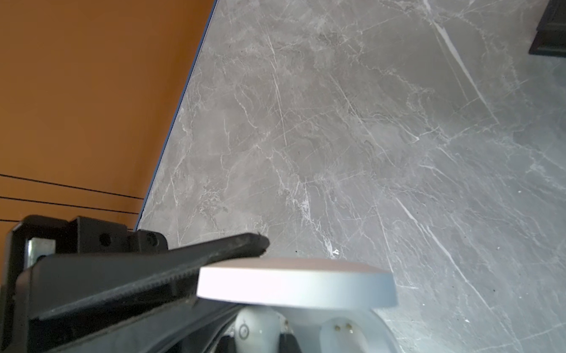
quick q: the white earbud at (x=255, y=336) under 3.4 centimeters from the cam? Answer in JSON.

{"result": false}

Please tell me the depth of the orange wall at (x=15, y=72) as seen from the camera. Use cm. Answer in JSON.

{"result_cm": 39.8}

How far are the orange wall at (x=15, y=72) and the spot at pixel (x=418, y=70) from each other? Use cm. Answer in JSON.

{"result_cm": 56.2}

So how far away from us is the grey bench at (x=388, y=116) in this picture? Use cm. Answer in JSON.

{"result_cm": 35.6}

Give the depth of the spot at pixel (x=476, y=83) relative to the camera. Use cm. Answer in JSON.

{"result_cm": 31.8}

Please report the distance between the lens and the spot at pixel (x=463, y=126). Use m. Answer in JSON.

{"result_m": 0.315}

